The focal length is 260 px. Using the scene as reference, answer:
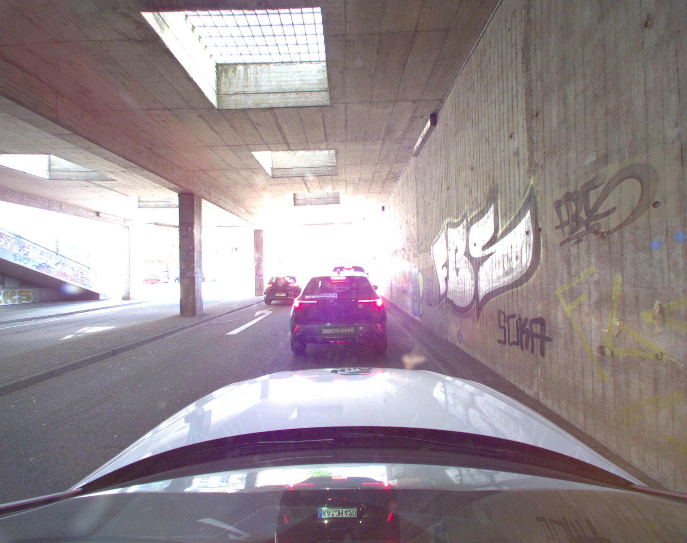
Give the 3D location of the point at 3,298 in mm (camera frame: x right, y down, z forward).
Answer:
(-16911, 1365, 12599)

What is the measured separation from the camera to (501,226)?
3368 mm

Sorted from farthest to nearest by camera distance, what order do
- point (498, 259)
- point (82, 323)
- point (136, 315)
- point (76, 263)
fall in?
point (76, 263) > point (136, 315) > point (82, 323) > point (498, 259)

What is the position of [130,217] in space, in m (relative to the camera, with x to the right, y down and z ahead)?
(-12.58, -3.01, 14.85)

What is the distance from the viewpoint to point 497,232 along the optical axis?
11.5 feet

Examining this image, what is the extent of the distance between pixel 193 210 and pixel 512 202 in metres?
8.98

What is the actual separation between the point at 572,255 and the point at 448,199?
9.93 feet

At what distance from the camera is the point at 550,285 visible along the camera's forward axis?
103 inches

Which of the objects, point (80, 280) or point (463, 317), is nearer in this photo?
point (463, 317)

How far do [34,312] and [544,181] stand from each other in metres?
17.9

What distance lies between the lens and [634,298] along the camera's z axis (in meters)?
1.83

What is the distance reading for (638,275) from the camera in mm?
1813

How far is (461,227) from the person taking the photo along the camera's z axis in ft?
15.0

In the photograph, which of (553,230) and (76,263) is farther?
(76,263)

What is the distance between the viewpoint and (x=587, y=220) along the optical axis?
7.10 ft

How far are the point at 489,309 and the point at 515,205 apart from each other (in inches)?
58.1

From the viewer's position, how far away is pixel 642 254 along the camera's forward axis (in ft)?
5.88

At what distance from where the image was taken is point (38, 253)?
41.0ft

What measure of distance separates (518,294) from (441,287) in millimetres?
2491

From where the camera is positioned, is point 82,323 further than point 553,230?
Yes

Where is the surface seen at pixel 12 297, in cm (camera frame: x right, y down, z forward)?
(-1687, 138, 1290)

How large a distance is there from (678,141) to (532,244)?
1330mm

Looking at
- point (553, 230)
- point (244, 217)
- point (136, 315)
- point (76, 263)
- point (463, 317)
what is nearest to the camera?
point (553, 230)
